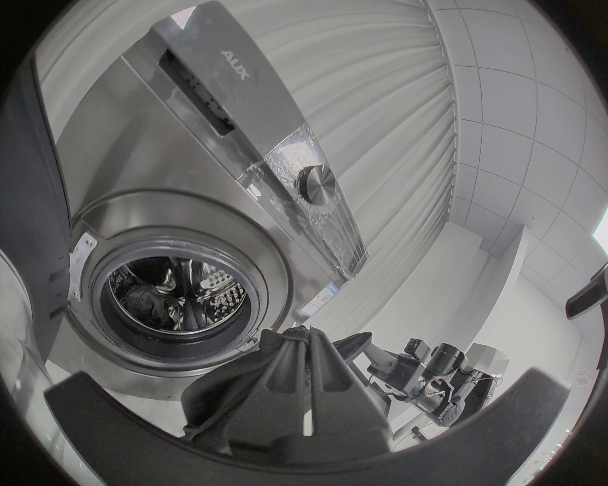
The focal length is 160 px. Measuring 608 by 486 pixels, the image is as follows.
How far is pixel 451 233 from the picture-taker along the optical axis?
222.6cm

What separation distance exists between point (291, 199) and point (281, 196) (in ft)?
0.054

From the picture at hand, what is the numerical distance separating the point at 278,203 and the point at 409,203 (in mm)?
1410

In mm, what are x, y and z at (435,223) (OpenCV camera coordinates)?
(1845, -279, 1910)

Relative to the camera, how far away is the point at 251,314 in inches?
12.43

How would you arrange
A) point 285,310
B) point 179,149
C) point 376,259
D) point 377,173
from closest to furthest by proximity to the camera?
point 179,149 → point 285,310 → point 377,173 → point 376,259

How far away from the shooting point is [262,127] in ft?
0.525

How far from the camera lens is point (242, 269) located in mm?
254

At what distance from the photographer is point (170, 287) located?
19.42 inches

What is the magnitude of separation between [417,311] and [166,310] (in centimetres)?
274.4

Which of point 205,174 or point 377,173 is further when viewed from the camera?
point 377,173

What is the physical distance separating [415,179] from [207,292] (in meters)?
1.579

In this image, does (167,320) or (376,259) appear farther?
(376,259)

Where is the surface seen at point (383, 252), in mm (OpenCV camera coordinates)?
(698, 86, 1354)

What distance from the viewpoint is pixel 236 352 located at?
0.358 m

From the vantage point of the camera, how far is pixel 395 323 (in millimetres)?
2054

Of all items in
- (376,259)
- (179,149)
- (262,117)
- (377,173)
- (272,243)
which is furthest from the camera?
(376,259)

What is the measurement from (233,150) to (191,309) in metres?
0.552

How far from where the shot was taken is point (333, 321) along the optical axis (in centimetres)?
149.3

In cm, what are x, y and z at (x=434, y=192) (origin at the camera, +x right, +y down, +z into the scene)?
(143.3, -55.8, 145.9)

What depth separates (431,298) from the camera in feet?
6.469

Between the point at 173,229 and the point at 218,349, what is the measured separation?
0.310 metres

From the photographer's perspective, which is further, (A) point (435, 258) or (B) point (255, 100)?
(A) point (435, 258)
